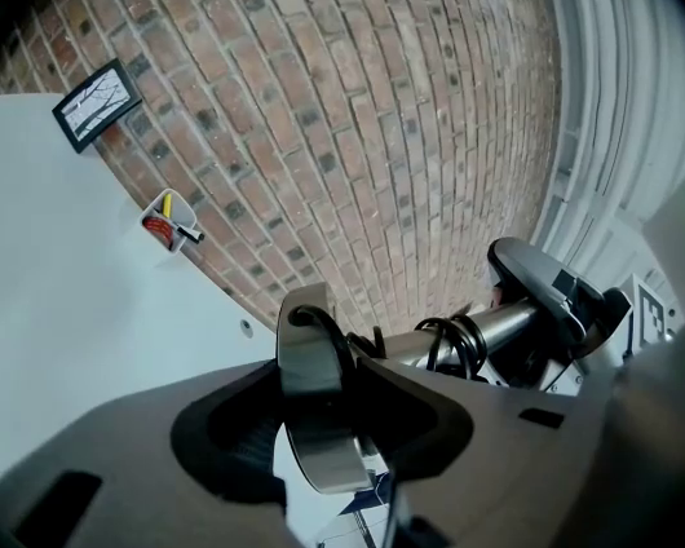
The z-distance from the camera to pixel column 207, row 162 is 12 inches.
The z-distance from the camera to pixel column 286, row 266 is 21 inches.
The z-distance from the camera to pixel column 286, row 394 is 3 inches.
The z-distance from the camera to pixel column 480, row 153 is 21 inches.
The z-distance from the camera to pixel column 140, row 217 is 8 inches.
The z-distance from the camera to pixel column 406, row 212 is 23 inches.
